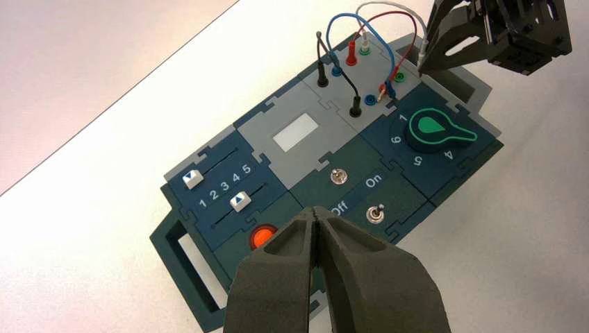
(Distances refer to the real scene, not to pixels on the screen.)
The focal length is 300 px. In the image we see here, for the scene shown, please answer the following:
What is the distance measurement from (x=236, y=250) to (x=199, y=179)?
87 millimetres

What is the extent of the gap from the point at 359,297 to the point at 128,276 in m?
0.41

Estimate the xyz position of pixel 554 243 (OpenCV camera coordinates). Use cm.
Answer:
(30.3, 8.8, 34.5)

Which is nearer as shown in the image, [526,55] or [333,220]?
[333,220]

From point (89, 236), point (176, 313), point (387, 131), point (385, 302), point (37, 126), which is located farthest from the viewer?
point (37, 126)

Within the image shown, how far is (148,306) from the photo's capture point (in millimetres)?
378

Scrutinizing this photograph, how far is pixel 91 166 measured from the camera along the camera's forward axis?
0.46 m

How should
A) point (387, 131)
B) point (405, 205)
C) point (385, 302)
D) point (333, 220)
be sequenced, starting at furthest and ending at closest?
1. point (387, 131)
2. point (405, 205)
3. point (333, 220)
4. point (385, 302)

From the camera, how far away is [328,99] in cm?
35.1

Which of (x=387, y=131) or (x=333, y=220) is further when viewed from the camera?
(x=387, y=131)

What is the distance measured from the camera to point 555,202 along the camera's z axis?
1.183ft

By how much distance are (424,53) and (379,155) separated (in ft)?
0.36

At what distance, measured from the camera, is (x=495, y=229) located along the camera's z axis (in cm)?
35.8

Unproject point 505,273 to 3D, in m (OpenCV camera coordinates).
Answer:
(0.243, 0.121, 0.341)

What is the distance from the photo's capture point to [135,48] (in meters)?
0.54

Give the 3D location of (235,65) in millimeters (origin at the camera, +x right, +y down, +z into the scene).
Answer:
(-96, -170, 496)

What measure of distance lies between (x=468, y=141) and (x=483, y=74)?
0.21 m

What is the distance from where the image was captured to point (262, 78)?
480 mm

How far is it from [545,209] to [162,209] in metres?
0.49

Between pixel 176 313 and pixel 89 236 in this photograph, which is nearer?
pixel 176 313

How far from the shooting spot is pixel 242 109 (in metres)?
0.46

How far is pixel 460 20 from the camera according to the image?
0.774 ft

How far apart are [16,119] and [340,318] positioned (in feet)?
2.15
